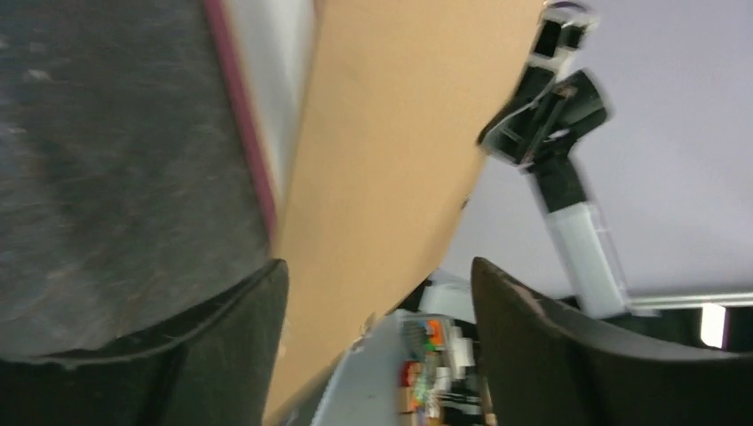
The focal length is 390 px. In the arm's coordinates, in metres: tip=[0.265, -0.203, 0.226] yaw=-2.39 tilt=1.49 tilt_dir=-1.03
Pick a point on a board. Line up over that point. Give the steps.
Board: pixel (390, 132)
Spot straight below the gripper: (23, 310)
Error right in the image ≈ 0.039 m
Error up in the image ≈ 0.095 m
Image right, in the arm's axes = (cos(yaw), sin(yaw)) = (cos(-2.39), sin(-2.39)) = (-0.731, -0.683)
Image up, in the arm's axes = (-sin(yaw), cos(yaw)) = (0.683, -0.731)
Move = error right × image right + error up × image up = 0.039 × (-0.731, -0.683) + 0.095 × (0.683, -0.731) = (0.036, -0.096) m
Target = tip + move = (0.265, -0.203) + (0.036, -0.096) = (0.301, -0.299) m
Distance to move = √(0.036² + (-0.096)²) = 0.103 m
Already lined up (within 0.02 m)? 0.103 ≥ 0.02, so no
